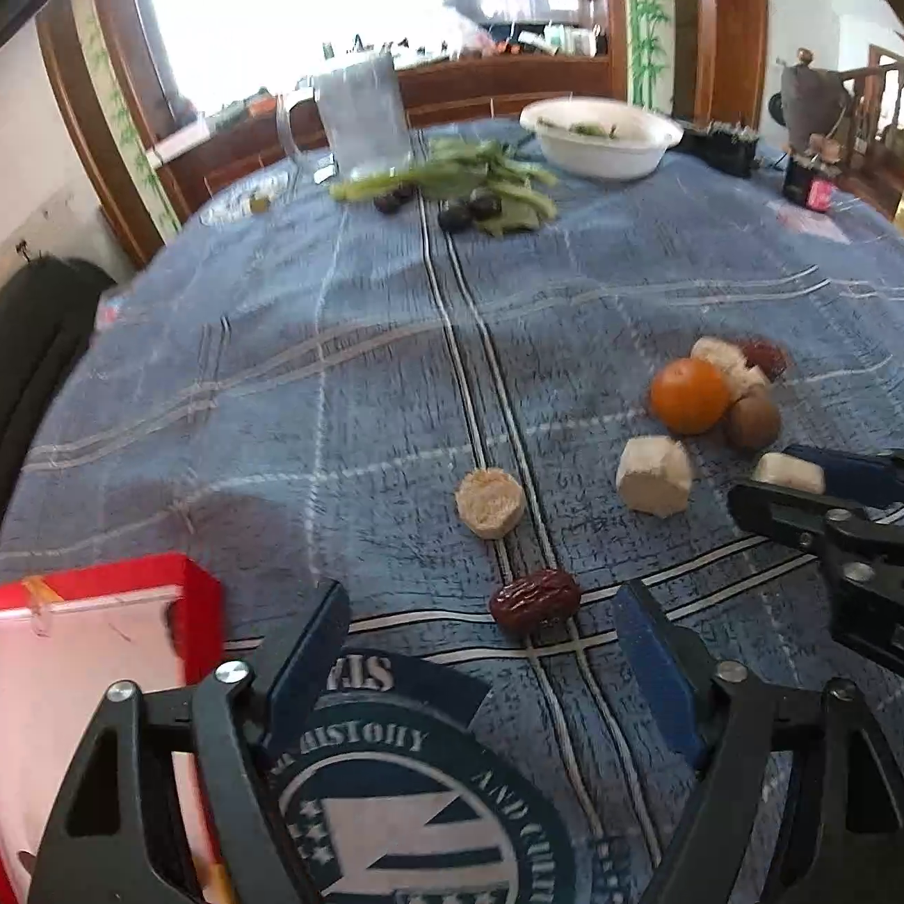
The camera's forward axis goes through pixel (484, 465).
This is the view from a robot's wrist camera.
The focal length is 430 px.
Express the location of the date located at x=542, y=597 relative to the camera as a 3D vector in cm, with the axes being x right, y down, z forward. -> (1.8, 3.8, 12.3)
